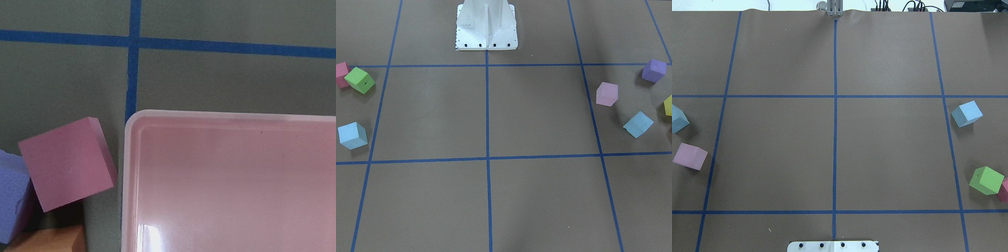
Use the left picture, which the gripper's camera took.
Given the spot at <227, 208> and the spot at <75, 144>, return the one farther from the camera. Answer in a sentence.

Of the spot at <227, 208> and the spot at <75, 144>, the more remote from the camera is the spot at <227, 208>.

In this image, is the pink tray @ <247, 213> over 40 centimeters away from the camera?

No

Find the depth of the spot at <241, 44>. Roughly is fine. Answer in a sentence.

The spot at <241, 44> lies at roughly 33 centimeters from the camera.

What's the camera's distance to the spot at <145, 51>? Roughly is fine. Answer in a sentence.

Judging by eye, the spot at <145, 51> is 32 centimeters from the camera.

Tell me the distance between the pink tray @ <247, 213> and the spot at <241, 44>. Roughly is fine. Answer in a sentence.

A straight line from the pink tray @ <247, 213> to the spot at <241, 44> would be 16 centimeters long.

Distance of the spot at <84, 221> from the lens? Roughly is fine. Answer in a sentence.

The spot at <84, 221> appears at a camera distance of 31 centimeters.

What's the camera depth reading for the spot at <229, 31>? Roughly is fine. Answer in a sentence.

The distance from the camera to the spot at <229, 31> comes out to 32 centimeters.

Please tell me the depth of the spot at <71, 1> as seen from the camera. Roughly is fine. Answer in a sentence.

The camera is separated from the spot at <71, 1> by 31 centimeters.

